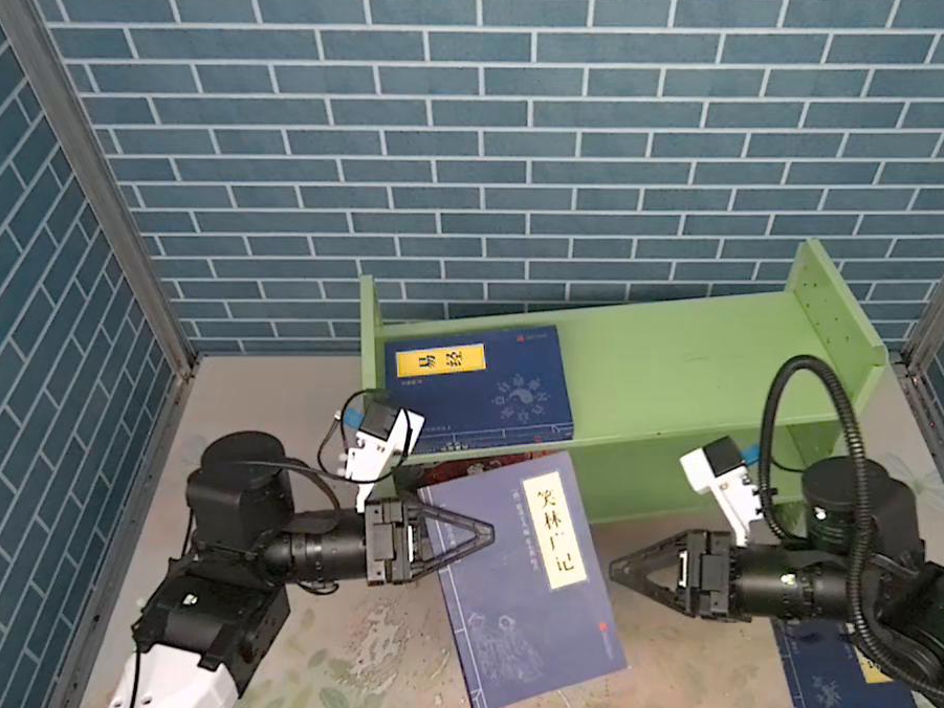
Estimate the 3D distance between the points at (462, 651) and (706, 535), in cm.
21.6
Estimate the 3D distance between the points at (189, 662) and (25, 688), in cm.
54.8
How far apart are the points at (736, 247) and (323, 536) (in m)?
0.788
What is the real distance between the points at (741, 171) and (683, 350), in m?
0.321
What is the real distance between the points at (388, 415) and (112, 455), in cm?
66.2
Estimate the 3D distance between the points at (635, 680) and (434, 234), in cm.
66.4
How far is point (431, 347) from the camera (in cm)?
82.5
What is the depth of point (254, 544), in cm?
55.6
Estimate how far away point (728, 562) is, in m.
0.576
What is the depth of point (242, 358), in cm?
129.9
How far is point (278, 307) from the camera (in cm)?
121.3
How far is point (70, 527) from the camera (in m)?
0.988
